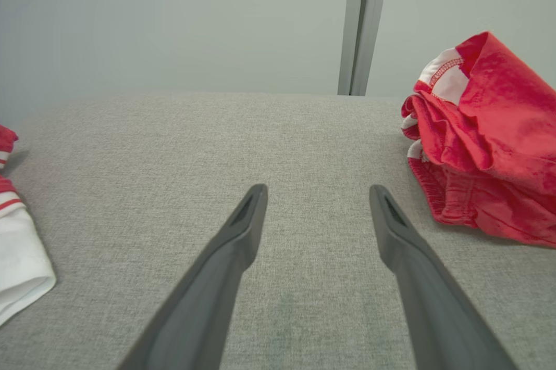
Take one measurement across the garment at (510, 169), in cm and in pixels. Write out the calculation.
Real size ≈ 16.6 cm
Endpoints: (450, 49), (548, 245)
Size in pixels = √((548 - 450)² + (245 - 49)²) = 219 px
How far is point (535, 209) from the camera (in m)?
0.160
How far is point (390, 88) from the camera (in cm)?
67.8
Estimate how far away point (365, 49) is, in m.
0.611
